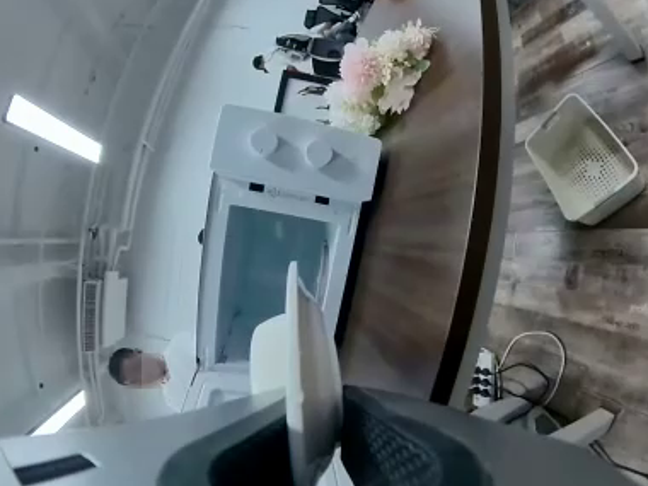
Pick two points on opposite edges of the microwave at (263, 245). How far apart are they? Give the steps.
Real size ≈ 24.3 cm
Edges: (203, 234), (350, 262)
Apparent size = sqrt((350 - 203)^2 + (262 - 234)^2) = 150 px
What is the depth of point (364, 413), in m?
0.088
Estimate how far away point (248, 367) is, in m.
0.435
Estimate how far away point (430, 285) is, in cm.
24.3
